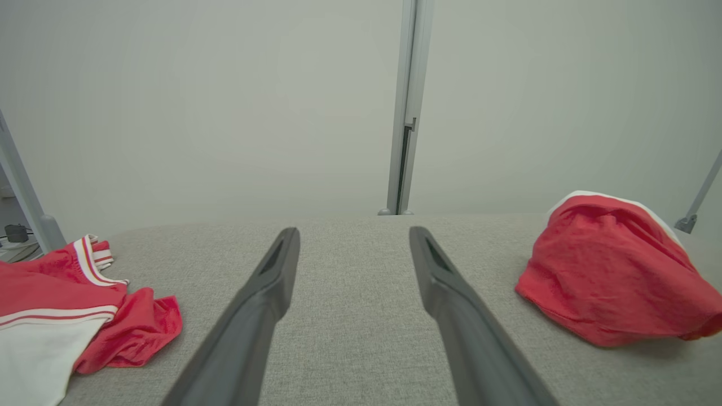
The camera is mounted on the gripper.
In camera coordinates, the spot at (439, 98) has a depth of 701 millimetres.
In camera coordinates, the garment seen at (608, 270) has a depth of 232 millimetres.
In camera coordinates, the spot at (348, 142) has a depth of 737 millimetres.
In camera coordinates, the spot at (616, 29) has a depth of 650 millimetres.
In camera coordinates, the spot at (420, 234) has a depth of 100 millimetres.
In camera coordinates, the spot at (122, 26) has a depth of 559 millimetres.
